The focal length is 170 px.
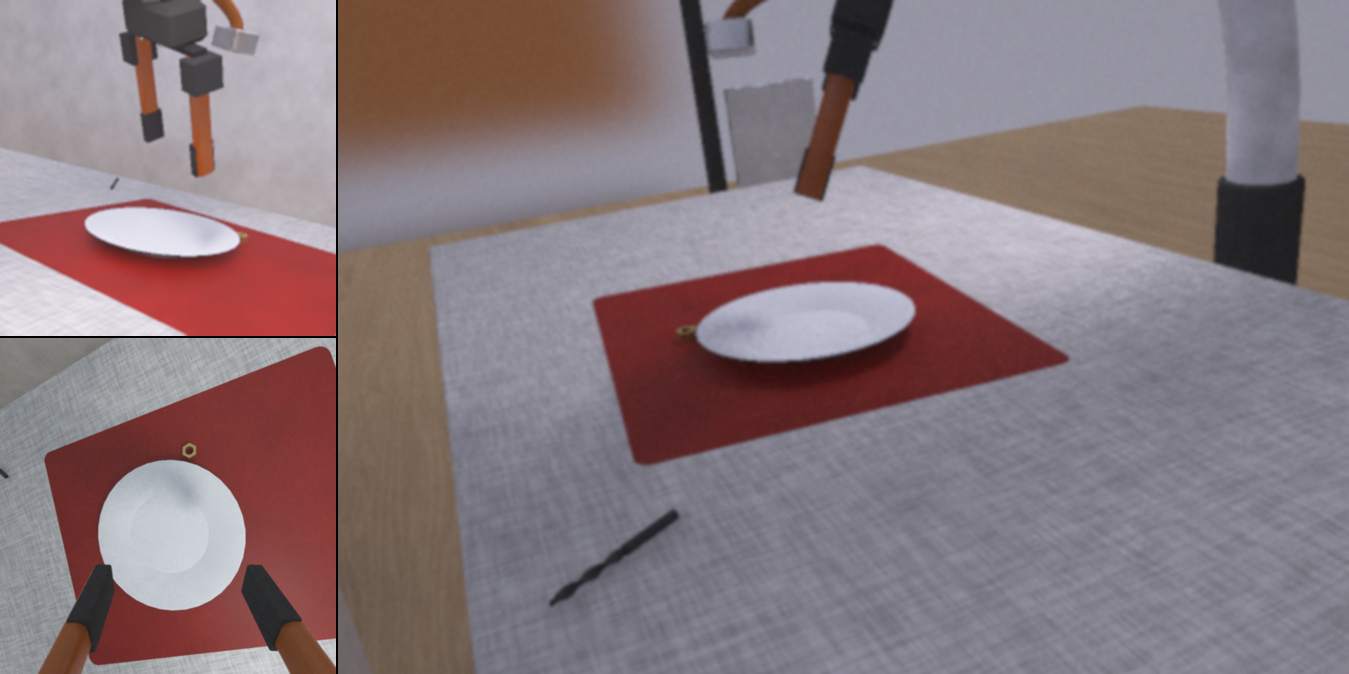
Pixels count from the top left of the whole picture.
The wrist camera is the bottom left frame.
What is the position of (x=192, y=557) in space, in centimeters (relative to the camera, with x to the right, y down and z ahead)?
(3.0, 6.4, 21.4)

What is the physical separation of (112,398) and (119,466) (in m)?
0.096

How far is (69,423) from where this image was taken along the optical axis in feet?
0.833

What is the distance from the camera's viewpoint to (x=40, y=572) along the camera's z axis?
0.856 feet

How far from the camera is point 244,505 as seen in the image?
0.206 metres

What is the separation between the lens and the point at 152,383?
0.754 feet

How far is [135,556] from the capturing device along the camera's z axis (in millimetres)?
227

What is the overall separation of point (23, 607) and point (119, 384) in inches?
14.11

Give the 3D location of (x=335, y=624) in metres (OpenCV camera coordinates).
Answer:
(0.180, 0.127, 0.187)

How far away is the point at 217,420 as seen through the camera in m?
0.213

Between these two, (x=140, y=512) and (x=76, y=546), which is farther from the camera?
(x=76, y=546)

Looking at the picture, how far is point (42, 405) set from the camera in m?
0.263

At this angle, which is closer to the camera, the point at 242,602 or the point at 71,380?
the point at 242,602

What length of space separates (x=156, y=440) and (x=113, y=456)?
63mm

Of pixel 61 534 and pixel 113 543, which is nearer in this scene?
pixel 113 543

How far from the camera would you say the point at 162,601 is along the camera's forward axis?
0.209 meters

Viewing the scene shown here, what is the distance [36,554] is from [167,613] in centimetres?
21.1
